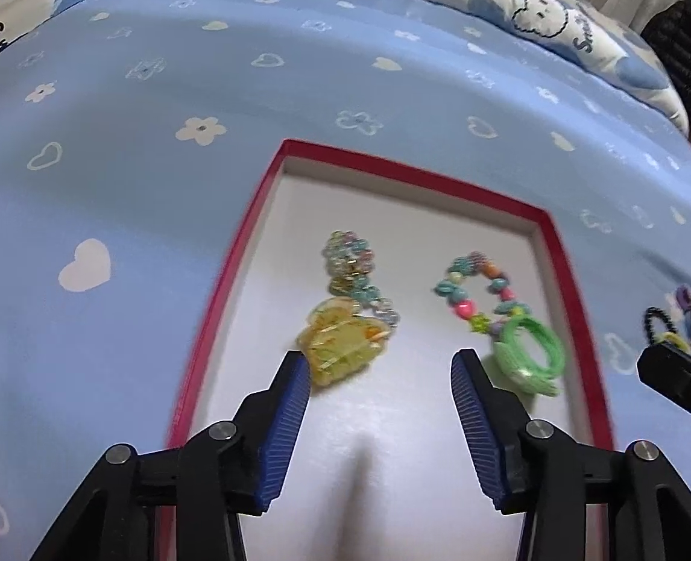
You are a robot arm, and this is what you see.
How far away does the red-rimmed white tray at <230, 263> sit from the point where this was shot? ~175 mm
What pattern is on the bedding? It has pale hearts and flowers scattered over it.
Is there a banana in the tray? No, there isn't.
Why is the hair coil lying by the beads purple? The coil lying by the beads in the tray is actually green, not purple.
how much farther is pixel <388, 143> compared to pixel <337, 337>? ~137 mm
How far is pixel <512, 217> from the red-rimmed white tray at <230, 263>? ~211 mm
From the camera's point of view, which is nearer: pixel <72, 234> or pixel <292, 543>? pixel <292, 543>
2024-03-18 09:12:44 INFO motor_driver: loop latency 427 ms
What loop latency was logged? 427 ms
